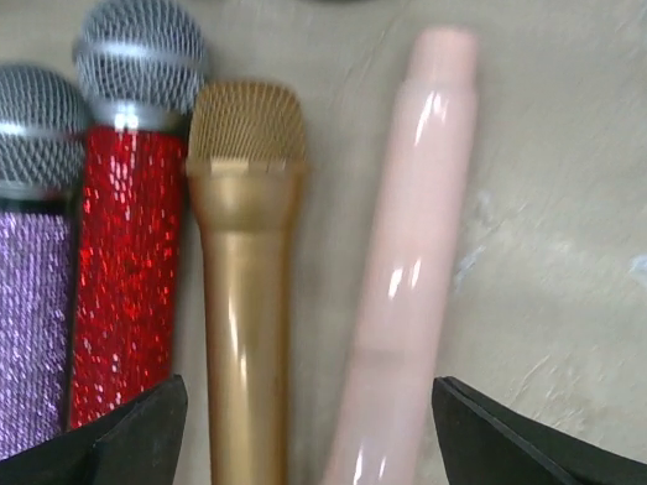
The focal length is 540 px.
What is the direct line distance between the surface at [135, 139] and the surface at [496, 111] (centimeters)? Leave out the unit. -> 14.3
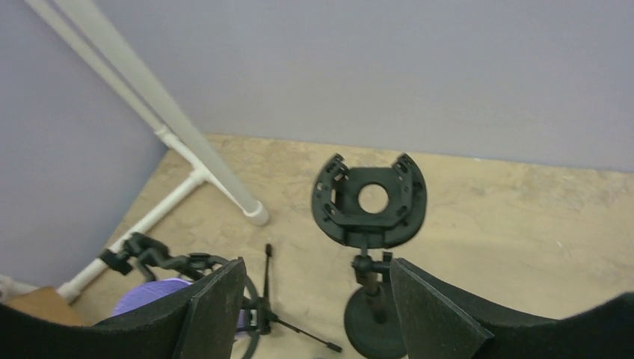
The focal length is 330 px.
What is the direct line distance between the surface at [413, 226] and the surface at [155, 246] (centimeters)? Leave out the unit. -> 21.7
